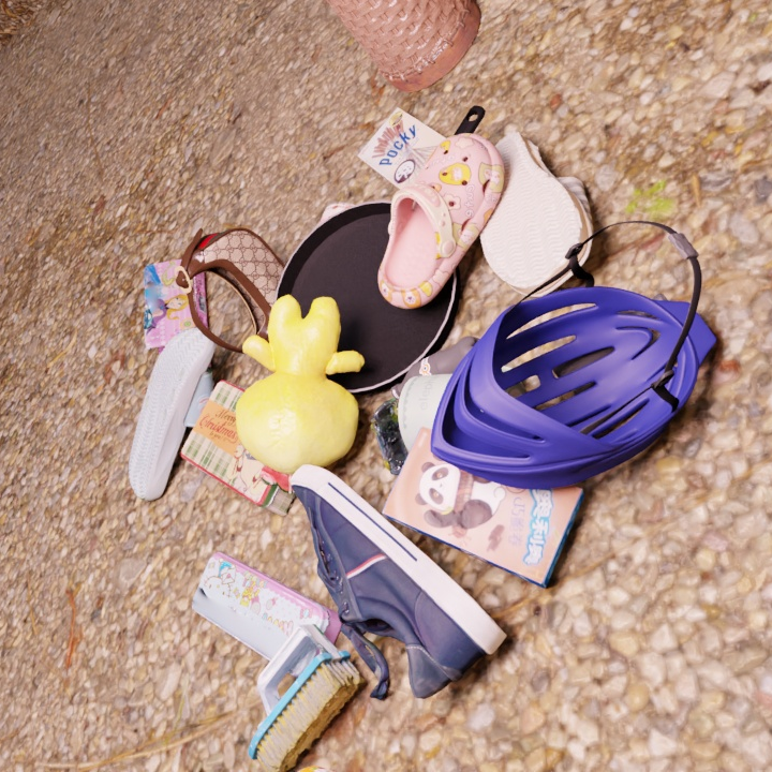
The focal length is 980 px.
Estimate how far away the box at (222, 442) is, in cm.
117.2
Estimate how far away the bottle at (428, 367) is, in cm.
100.8
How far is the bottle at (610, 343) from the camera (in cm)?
87.5
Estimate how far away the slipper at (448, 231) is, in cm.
101.5
